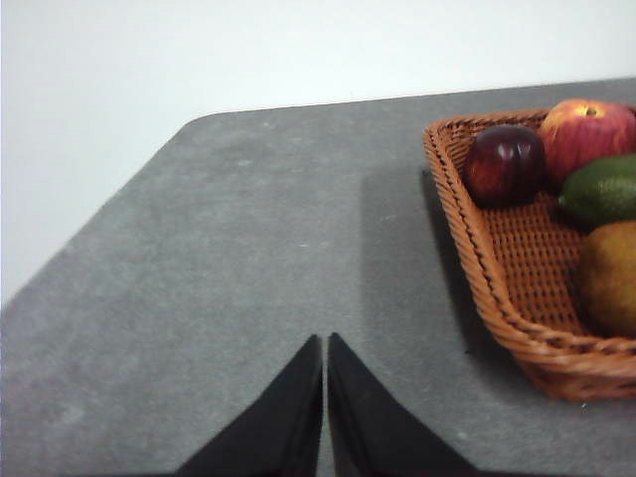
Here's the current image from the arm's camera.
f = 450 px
Prompt: Relative to the gripper, how far over to the left or right is the red apple located at (588, 134)?
Response: Right: 19.5 cm.

Prompt: Relative to the gripper, how far over to the left or right is the dark purple fruit located at (505, 164)?
Response: Right: 13.5 cm.

Prompt: Relative to the gripper, how far over to the left or right is the golden-brown fruit located at (607, 276)?
Response: Right: 14.7 cm.

Prompt: Relative to the gripper, how far over to the left or right is the green fruit located at (605, 189)?
Response: Right: 18.8 cm.

Prompt: How far is the red apple located at (588, 134) beyond where the jaws currently end, along the gripper axis?
Response: 23.9 cm.

Prompt: My camera shows the red apple located at (588, 134); should I move up or down in this frame to point straight at it?
Response: Up.

Prompt: In gripper-forward terms, how far away is the golden-brown fruit located at (607, 276) from the tips?
Response: 11.1 cm.

